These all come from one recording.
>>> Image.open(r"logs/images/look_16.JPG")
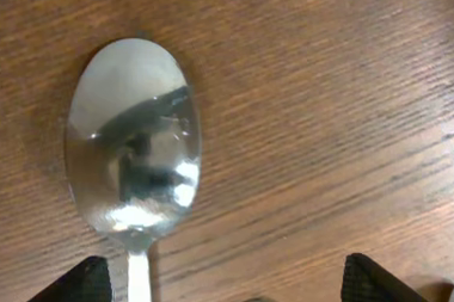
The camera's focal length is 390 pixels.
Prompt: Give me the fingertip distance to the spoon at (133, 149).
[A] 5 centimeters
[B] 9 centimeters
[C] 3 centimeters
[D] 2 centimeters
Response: [A]

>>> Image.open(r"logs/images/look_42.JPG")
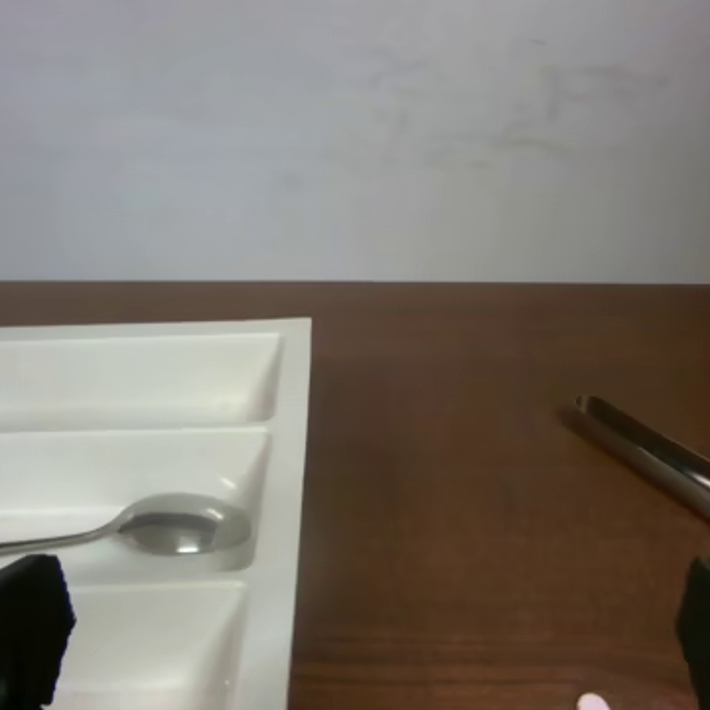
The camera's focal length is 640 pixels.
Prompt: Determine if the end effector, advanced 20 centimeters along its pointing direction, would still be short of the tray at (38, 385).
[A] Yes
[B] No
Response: [A]

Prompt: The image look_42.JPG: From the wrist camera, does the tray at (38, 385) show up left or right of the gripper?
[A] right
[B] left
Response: [B]

